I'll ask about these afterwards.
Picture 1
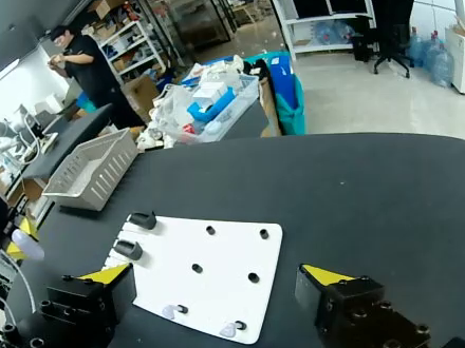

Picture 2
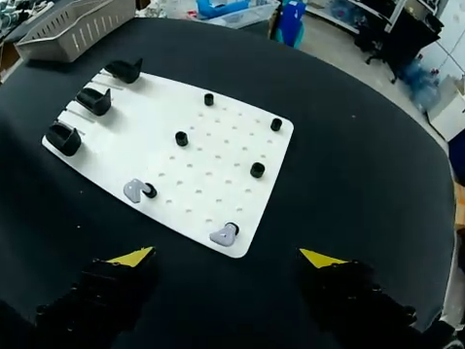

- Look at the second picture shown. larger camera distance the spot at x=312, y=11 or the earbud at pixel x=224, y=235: spot at x=312, y=11
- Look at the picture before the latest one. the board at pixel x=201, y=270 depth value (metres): 0.28
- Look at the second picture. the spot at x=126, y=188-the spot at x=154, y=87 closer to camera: spot at x=126, y=188
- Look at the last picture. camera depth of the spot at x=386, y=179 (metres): 0.22
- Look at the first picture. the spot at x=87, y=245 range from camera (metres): 0.41
